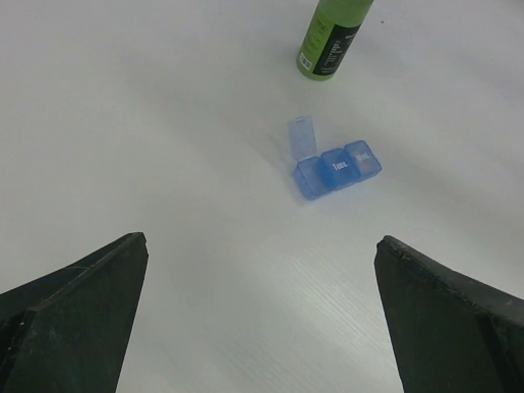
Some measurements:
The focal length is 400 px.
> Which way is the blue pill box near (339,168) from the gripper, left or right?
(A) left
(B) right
B
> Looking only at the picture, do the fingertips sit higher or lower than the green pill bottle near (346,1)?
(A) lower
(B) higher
A
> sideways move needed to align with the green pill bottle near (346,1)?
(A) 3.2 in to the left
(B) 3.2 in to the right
B
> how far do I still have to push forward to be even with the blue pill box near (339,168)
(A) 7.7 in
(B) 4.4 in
A
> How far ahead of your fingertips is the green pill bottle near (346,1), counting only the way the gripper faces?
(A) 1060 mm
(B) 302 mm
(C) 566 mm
B
